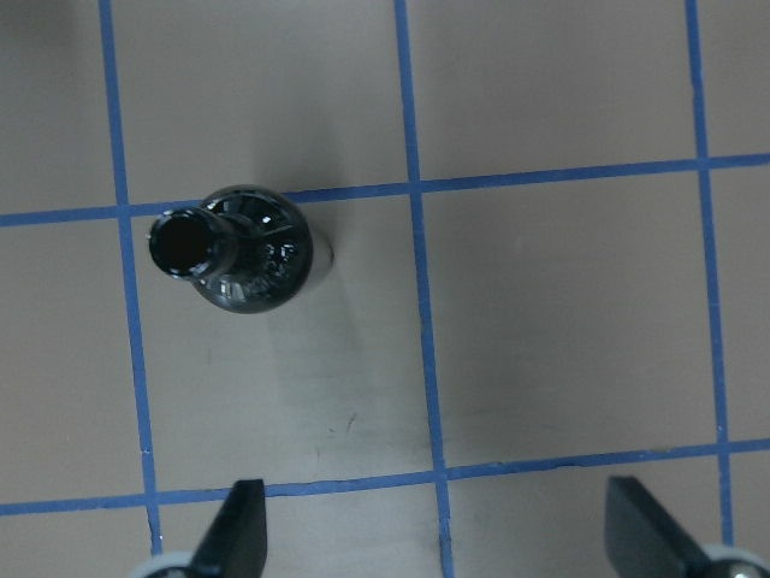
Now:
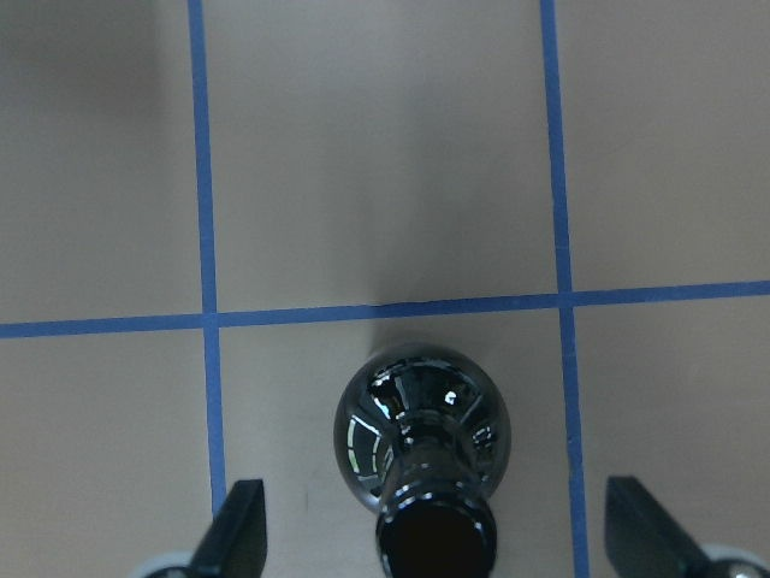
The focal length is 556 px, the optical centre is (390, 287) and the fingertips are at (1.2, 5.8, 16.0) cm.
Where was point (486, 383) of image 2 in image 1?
[300, 221]
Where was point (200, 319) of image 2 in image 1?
[114, 210]
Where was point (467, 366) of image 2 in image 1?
[289, 207]
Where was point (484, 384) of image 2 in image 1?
[297, 221]
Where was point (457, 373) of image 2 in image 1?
[278, 208]
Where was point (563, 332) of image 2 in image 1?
[413, 214]
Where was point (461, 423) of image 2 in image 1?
[265, 234]
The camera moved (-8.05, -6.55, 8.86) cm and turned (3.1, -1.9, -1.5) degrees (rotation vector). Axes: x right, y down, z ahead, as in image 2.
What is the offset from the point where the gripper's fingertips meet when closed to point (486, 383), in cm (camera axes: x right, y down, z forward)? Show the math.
In image 1: (300, 221)
Lens distortion: small
Corrected for the turn = (300, 221) rotated by (-3.1, 1.9, 1.5) degrees = (321, 250)
Shift in x = 321 - 486 = -165 px
Pixels from centre = 321 - 390 = -69 px
Depth = (focal length × move right - pixels from centre × move ahead) / shift = (556 × (-8.05) - (-69) × 8.86) / (-165) = (-4475.8 - (-611.34)) / (-165) = -3864.46 / (-165) = 23.4 cm
Right of the camera = (x - centre x) × depth / focal length = (486 - 390) × 23.4 / 556 = 4.0 cm
Down from the camera = (y - centre y) × depth / focal length = (383 - 287) × 23.4 / 556 = 4.0 cm
From the fingertips = (right, down, depth) - fingertips = (4.0, 4.0, 23.4) - (1.2, 5.8, 16.0) = (2.8, -1.8, 7.4) cm
Between the fingers? no
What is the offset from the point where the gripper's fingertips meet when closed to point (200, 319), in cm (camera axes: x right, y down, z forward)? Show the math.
In image 1: (114, 210)
Lens distortion: small
Corrected for the turn = (114, 210) rotated by (-3.1, 1.9, 1.5) degrees = (140, 235)
Shift in y = 235 - 319 = -84 px
Pixels from centre = 235 - 287 = -52 px
Depth = (focal length × move down - pixels from centre × move ahead) / shift = (556 × (-6.55) - (-52) × 8.86) / (-84) = (-3641.8 - (-460.72)) / (-84) = -3181.08 / (-84) = 37.9 cm
Right of the camera = (x - centre x) × depth / focal length = (200 - 390) × 37.9 / 556 = -13.0 cm
Down from the camera = (y - centre y) × depth / focal length = (319 - 287) × 37.9 / 556 = 2.2 cm
From the fingertips = (right, down, depth) - fingertips = (-13.0, 2.2, 37.9) - (1.2, 5.8, 16.0) = (-14.2, -3.6, 21.9) cm
Between the fingers? no
